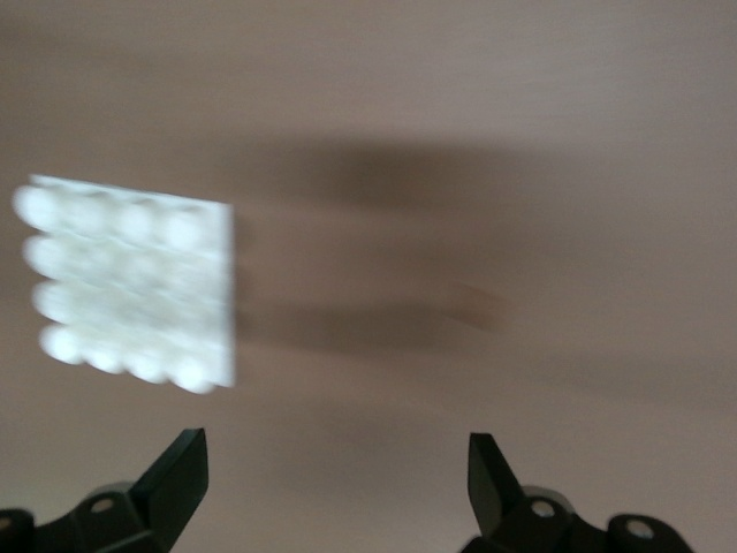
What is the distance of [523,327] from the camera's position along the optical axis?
0.812 feet

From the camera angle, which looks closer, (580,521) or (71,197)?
(580,521)

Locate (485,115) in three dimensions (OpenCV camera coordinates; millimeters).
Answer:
(55, -79, 216)

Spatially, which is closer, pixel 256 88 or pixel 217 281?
pixel 256 88

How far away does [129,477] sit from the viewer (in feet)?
1.178

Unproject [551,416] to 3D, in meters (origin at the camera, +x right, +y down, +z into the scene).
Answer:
(0.106, 0.082, 0.262)

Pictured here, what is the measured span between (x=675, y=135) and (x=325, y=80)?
0.168 m

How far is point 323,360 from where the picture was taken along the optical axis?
28.2cm

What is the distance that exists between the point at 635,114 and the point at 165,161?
0.250 meters

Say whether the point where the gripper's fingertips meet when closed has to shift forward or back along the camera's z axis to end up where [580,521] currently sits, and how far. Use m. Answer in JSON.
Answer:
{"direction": "back", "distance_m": 0.057}

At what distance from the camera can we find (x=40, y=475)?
382 mm

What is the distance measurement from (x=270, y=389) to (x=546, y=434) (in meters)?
0.177

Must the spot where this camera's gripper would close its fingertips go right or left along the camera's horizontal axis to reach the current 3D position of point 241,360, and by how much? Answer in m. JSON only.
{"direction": "left", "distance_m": 0.076}

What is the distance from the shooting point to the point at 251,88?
0.236m

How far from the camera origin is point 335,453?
30.5 cm

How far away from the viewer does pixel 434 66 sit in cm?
21.3

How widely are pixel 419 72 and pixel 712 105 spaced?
131 millimetres

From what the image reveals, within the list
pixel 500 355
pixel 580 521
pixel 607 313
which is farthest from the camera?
pixel 500 355

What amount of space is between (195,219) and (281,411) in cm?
13.9

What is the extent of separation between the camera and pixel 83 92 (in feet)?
0.846

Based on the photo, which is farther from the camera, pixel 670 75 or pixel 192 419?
pixel 192 419

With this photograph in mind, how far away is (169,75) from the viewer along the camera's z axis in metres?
0.244

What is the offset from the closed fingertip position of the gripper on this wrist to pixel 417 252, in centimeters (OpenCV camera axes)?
(3.6, -7.4, 8.2)

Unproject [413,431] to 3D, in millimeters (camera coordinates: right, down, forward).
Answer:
(27, 98, 285)

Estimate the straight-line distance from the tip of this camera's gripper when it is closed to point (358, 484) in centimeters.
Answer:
16.9

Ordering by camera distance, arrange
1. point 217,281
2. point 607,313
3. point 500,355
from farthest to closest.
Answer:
point 217,281 > point 500,355 > point 607,313

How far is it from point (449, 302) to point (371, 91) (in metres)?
0.119
